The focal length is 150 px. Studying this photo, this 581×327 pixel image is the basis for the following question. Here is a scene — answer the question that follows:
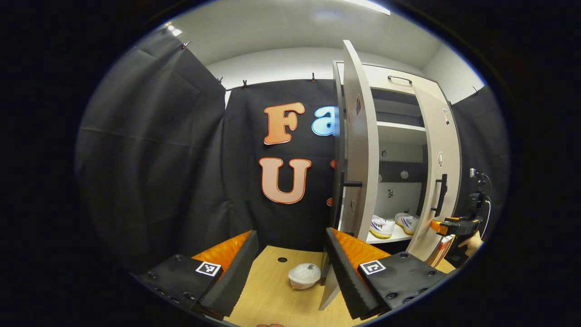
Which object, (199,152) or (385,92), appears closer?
(385,92)

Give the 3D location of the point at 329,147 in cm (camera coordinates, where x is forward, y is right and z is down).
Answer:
(78.2, 21.6, -11.0)

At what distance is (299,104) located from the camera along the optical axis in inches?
33.47

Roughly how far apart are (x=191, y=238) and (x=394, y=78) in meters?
1.288

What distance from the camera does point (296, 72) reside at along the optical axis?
1064mm

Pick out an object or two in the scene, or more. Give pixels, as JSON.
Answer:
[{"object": "wooden worktop", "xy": [272, 299]}]

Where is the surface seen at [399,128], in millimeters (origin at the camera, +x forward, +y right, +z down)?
(399, 390, -147)

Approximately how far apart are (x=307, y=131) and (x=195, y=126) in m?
0.642

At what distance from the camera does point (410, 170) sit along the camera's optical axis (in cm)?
58.9

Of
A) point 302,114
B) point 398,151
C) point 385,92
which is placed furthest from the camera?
point 302,114

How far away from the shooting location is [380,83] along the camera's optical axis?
39.2 centimetres

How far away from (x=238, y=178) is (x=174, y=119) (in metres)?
0.552

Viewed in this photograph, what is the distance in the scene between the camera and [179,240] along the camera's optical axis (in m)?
0.479

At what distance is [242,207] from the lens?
858mm

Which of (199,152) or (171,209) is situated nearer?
(171,209)

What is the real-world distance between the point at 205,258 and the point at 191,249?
0.788m

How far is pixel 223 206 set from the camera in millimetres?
789

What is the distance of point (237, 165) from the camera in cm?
85.2
